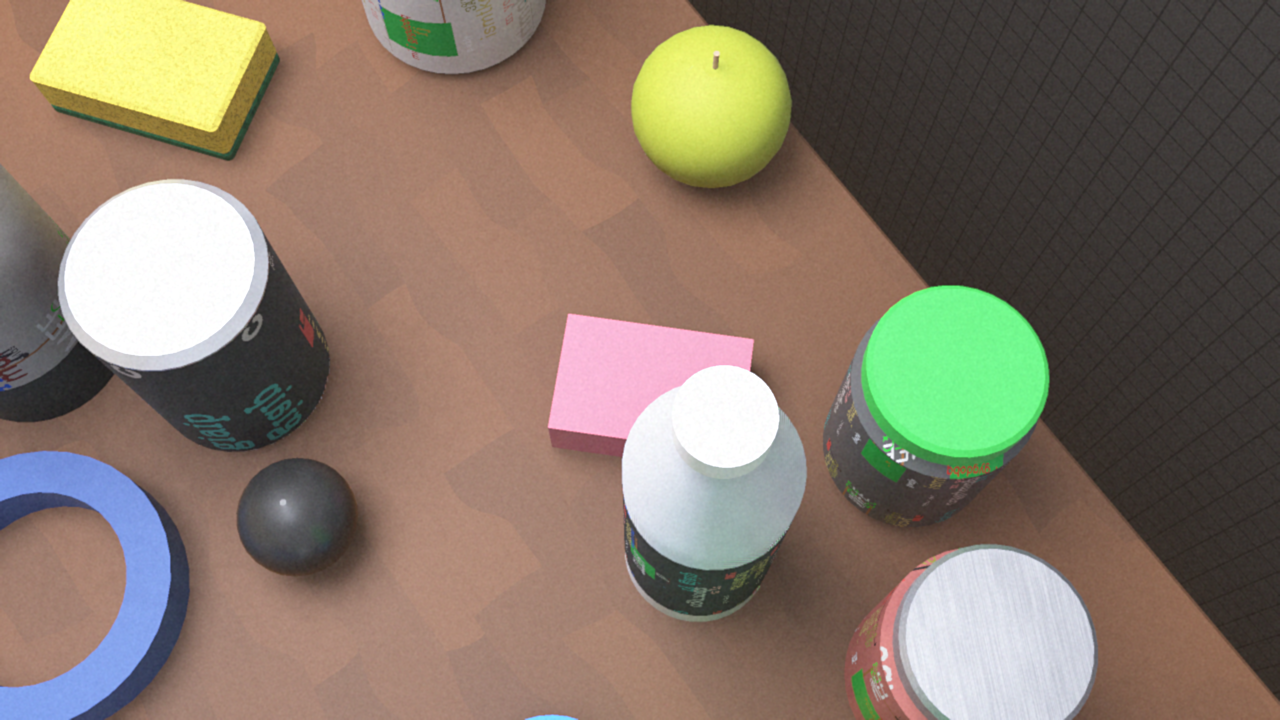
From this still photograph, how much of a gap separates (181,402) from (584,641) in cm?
18.1

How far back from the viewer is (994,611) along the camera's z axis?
0.43 meters

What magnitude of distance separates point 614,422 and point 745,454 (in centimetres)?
16.7

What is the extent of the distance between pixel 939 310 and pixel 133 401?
33.8cm

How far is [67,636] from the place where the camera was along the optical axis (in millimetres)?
530

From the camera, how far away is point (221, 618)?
53.3cm

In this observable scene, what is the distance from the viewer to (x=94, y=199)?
0.60 m

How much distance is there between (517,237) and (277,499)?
6.41 inches

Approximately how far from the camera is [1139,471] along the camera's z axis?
1.23m

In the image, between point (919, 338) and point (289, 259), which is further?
point (289, 259)

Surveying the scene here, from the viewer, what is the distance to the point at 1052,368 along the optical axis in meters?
1.26

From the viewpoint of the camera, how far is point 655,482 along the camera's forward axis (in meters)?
0.41

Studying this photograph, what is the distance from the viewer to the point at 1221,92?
2.800 feet

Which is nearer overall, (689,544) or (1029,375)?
(689,544)

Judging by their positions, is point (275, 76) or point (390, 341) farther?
point (275, 76)

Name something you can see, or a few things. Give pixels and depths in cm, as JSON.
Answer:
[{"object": "ball", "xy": [296, 517], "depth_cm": 50.1}, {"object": "bottle", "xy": [709, 493], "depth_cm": 39.3}]

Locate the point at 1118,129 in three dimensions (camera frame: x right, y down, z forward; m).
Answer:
(0.350, -0.169, 0.967)

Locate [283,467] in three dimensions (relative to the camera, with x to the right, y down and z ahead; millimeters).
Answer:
(-138, 42, 513)
